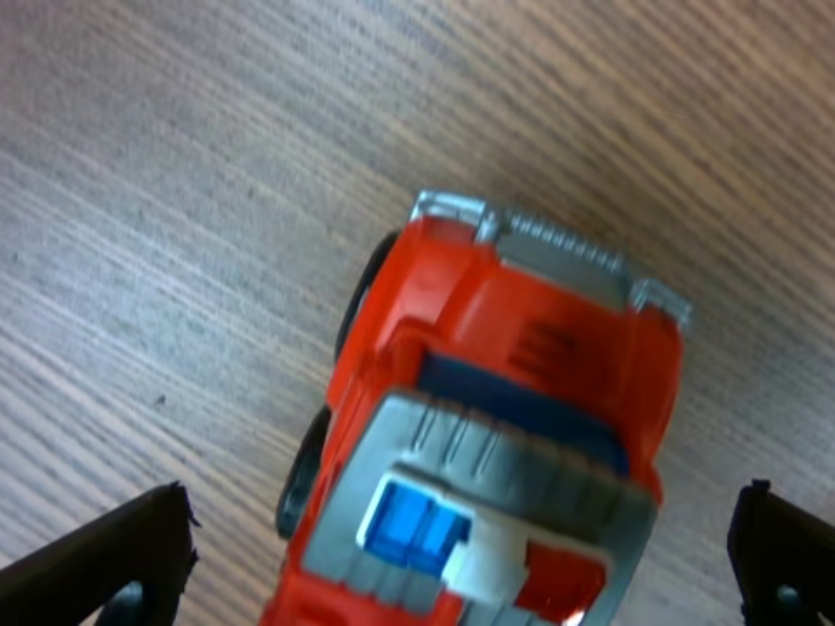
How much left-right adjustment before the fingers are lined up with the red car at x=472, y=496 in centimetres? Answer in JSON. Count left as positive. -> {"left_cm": -0.2}
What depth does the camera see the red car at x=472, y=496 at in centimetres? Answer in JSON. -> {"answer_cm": 6.8}
